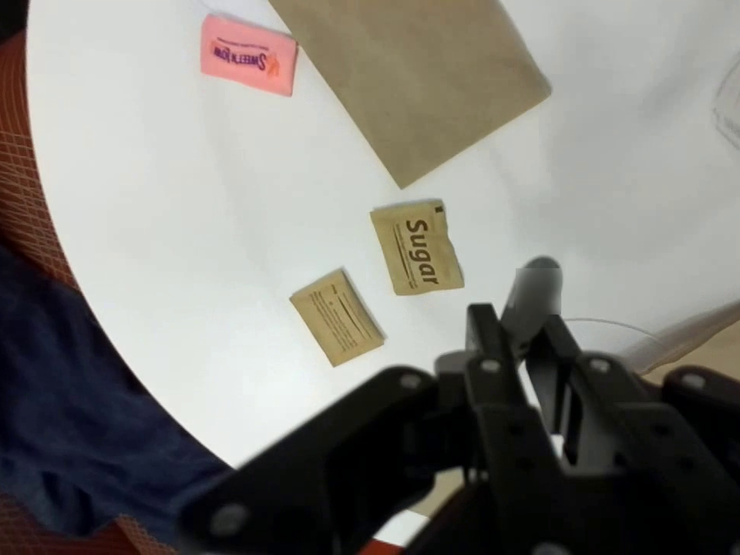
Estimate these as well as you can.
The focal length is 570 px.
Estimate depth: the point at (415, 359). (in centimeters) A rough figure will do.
40 cm
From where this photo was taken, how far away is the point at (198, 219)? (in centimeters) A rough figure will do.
40 cm
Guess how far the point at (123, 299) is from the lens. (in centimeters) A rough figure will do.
44 cm
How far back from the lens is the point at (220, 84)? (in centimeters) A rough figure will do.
36 cm
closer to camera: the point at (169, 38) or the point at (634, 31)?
The point at (634, 31)
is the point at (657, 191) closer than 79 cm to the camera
Yes
